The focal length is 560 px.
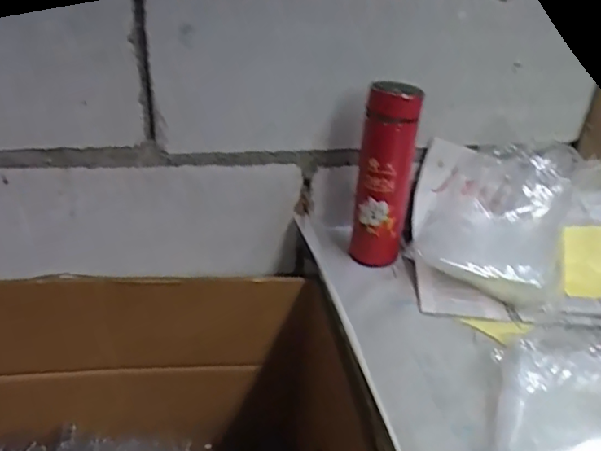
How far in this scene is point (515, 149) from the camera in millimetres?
787

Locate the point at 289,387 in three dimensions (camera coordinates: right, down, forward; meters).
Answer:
(-0.016, 0.237, 0.824)

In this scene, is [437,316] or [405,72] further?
[405,72]

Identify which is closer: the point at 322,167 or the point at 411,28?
the point at 411,28

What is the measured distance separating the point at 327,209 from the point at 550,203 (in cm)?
31.5

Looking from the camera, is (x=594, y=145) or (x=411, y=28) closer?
(x=411, y=28)

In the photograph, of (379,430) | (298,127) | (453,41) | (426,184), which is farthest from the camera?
(298,127)

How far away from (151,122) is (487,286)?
50.6 cm

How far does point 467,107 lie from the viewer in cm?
80.7

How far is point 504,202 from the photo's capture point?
790mm

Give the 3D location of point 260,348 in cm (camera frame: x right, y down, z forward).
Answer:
(-5.8, 17.9, 81.5)

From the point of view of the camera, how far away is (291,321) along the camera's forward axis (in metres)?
0.80

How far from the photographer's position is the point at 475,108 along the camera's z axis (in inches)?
31.80

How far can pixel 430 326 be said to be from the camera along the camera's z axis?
64.4 centimetres

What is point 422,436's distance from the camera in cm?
50.6

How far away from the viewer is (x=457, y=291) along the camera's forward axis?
0.69m

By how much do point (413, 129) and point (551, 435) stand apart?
37.3 centimetres

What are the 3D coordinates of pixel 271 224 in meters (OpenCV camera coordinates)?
(-0.045, -0.002, 0.874)

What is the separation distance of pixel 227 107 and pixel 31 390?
535mm

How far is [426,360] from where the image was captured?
586 mm

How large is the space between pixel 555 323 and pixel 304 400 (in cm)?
34.9

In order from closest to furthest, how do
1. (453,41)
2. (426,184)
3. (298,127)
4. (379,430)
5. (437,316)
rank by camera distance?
(379,430), (437,316), (453,41), (426,184), (298,127)

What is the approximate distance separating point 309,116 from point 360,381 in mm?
658
